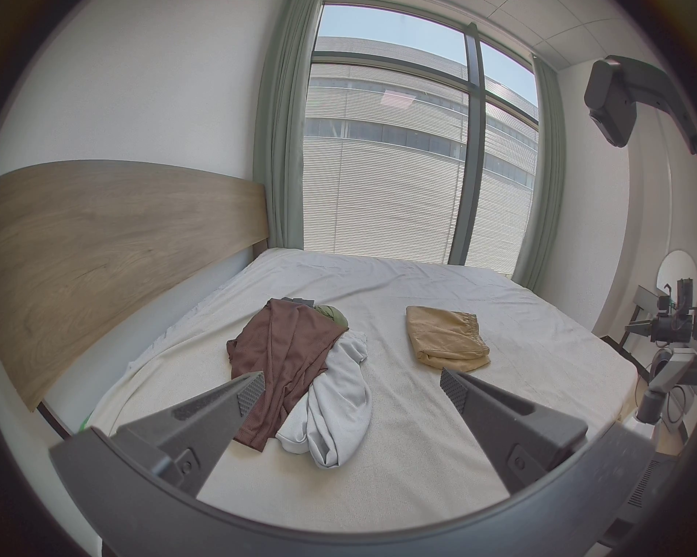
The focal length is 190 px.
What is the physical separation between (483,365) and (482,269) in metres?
1.342

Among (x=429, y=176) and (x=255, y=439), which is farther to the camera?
(x=429, y=176)

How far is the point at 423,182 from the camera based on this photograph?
1.358 m

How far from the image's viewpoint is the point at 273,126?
1.021m

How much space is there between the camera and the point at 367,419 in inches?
11.58

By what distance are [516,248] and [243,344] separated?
2.217m

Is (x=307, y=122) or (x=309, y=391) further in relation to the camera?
(x=307, y=122)

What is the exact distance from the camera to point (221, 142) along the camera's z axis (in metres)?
0.694

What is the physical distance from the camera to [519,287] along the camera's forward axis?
111.9 centimetres

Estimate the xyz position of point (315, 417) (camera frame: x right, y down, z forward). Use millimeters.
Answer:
(-53, 222, 258)

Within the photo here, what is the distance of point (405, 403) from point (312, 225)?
1341 mm

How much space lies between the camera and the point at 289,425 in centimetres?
23.8

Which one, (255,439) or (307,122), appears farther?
(307,122)

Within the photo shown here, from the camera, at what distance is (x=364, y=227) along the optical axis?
145.8cm

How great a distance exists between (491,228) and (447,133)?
908mm

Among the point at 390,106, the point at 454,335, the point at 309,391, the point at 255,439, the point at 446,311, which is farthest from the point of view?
the point at 390,106

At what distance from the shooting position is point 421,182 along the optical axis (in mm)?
1358

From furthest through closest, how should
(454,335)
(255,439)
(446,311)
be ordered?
(446,311) → (454,335) → (255,439)

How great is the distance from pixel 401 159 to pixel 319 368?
1.516 m

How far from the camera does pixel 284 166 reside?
44.78 inches

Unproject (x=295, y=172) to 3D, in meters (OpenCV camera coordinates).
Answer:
(-0.361, -0.728, 1.164)

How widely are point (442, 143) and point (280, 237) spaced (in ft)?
4.952

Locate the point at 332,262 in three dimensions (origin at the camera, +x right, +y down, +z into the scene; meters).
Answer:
(-0.102, -0.100, 1.181)
